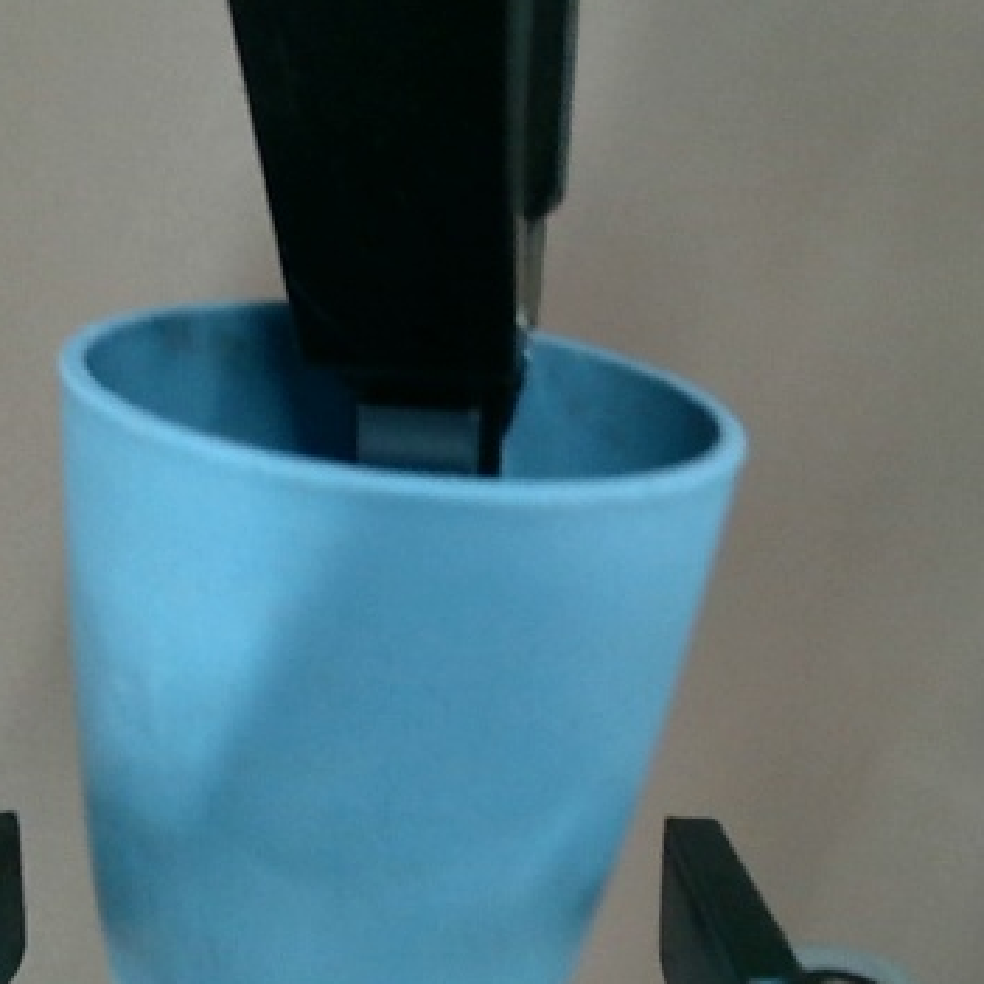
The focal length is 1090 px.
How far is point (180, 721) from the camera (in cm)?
18.5
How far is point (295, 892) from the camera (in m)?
0.194
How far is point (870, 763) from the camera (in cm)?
56.5
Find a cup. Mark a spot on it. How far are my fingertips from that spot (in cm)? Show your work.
Where the fingertips would meet: at (341, 882), depth ≈ 16.4 cm
Cup: at (374, 691), depth ≈ 17.7 cm
Ahead = object depth − fingertip depth = 17.7 − 16.4 = 1.3 cm
Right of the fingertips ≈ 0.5 cm
Down from the fingertips ≈ -2.7 cm
Total distance = √(ahead² + right² + down²) = √(1.3² + 0.5² + (-2.7)²) = 3.0 cm
